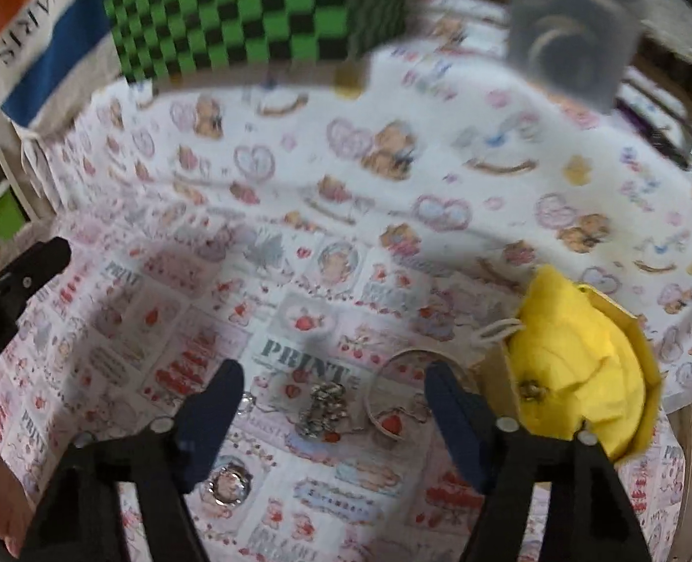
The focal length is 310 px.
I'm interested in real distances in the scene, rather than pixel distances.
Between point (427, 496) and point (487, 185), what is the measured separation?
17.2 centimetres

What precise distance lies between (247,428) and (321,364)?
0.057 m

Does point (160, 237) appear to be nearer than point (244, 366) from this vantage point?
No

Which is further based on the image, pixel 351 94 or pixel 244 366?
pixel 244 366

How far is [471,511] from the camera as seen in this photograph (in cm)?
11.4

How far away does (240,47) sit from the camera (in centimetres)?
11.3

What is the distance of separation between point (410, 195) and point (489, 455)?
0.151 m

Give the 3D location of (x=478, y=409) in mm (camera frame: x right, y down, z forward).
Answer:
(41, 39, 80)

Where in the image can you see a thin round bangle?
(398,396)

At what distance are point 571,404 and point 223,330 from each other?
20.6 cm

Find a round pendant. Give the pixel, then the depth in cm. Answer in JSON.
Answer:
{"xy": [228, 483], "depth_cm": 12.5}

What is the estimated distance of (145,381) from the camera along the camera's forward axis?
157 millimetres

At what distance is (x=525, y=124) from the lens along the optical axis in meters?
0.118

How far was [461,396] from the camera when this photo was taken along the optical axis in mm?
87

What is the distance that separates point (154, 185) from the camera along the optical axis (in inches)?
10.37

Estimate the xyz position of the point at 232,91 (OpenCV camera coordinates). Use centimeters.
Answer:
(-7.2, -12.3, 15.8)

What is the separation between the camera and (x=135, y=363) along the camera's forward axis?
0.163 metres

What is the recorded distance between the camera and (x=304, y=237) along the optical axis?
23.2 centimetres
